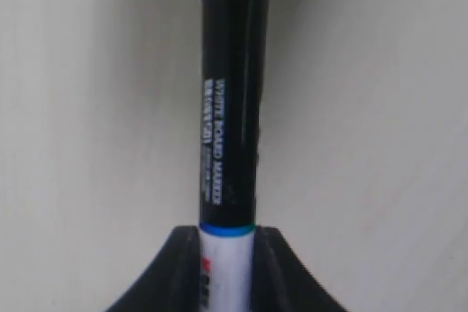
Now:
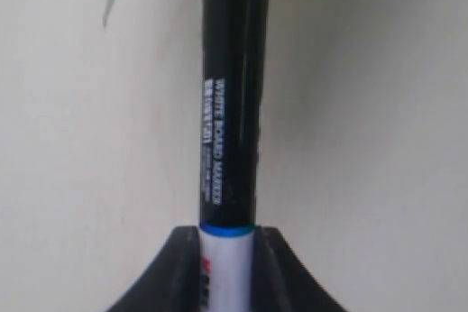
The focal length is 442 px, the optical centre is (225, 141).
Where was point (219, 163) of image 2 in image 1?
moved
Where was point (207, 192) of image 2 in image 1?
moved
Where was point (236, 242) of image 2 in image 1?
moved
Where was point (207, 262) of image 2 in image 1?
moved
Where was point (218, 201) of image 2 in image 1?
moved
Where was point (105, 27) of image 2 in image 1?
out of view
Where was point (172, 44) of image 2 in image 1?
out of view
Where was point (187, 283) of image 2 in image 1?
on the gripper
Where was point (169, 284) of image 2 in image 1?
on the gripper
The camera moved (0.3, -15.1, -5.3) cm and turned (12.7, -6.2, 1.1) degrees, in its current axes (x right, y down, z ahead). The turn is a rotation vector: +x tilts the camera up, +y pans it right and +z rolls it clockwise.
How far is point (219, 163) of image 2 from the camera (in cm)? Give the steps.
Same point in image 1: it moved, so can't triangulate
Depth ≈ 10.0 cm
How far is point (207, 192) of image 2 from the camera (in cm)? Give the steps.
Same point in image 1: it moved, so can't triangulate
Depth ≈ 10.3 cm
